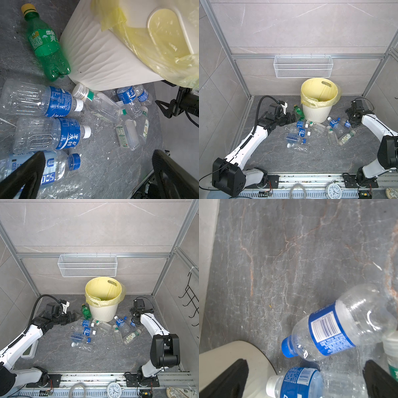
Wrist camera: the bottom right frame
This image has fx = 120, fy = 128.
- TCP correction for the white-capped bottle seen at (304, 386) (m; positive means right and up): 0.00, -0.09
- forward gap from the fingertips along the gripper's axis to the white-capped bottle seen at (304, 386) (m): 0.04
